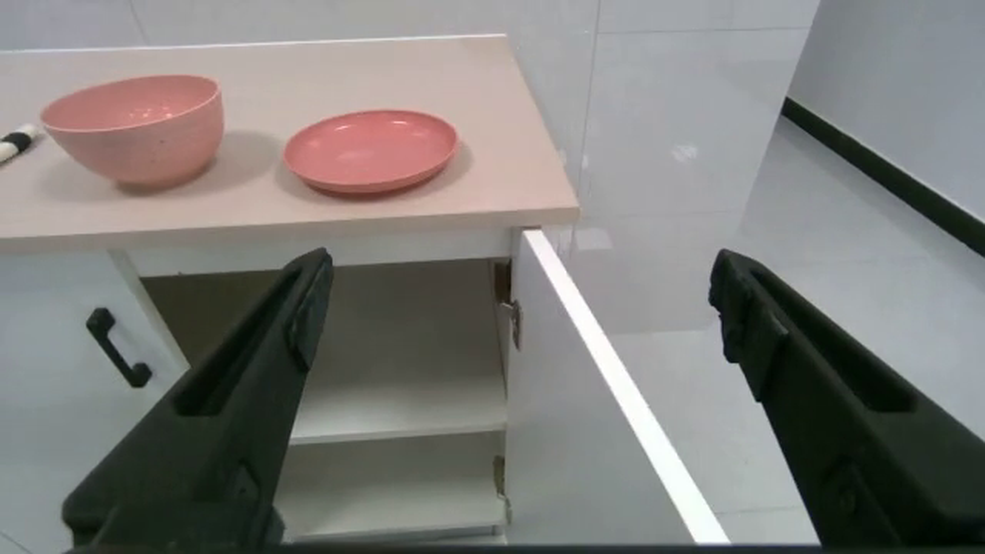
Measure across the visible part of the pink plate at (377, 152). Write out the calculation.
Actual span ≈ 16.5 cm
Opposite edges: (285, 152), (454, 152)
Apparent span = 454 − 285 = 169 px
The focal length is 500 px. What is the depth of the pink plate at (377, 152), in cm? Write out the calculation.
Distance = focal length × actual span ÷ apparent span = 500 × 16.5 ÷ 169 = 48.8 cm
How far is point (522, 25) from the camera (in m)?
0.879
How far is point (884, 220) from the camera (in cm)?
162.5
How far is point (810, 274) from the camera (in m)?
1.456
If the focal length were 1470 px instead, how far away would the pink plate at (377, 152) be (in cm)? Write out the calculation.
Distance = focal length × actual span ÷ apparent span = 1470 × 16.5 ÷ 169 = 143.5 cm
